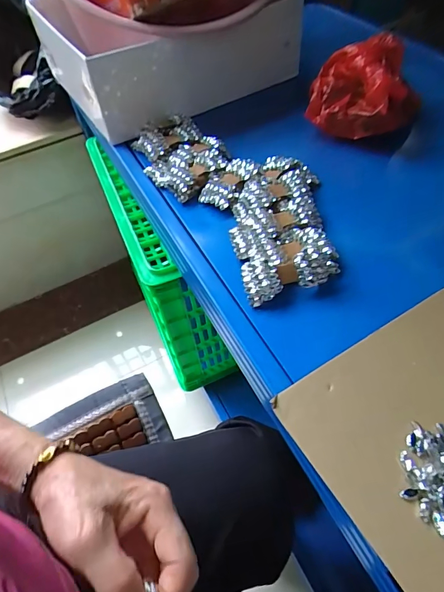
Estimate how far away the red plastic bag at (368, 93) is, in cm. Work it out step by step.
Endpoints: (308, 101), (419, 101)
Actual size ≈ 15.6 cm
Size in pixels = 419 - 308 = 111 px
Focal length ≈ 390 px
Distance from the camera = focal length * actual size / size in pixels = 390 * 15.6 / 111 = 54.8 cm
